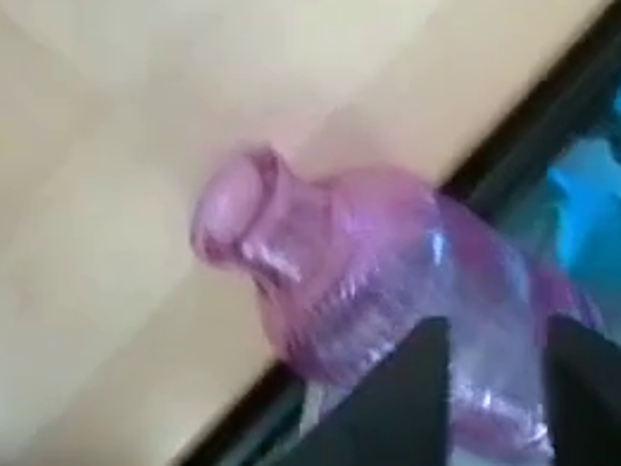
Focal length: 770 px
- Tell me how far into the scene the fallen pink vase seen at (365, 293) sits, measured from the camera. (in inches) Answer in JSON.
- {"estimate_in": 7.4}
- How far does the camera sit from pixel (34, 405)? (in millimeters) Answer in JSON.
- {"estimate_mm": 222}
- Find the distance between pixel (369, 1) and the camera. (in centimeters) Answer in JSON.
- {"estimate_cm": 20.1}
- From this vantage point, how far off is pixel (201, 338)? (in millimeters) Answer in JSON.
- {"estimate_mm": 234}
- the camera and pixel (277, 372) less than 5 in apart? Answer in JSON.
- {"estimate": false}
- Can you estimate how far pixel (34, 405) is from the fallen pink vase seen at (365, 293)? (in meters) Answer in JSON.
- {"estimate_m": 0.099}
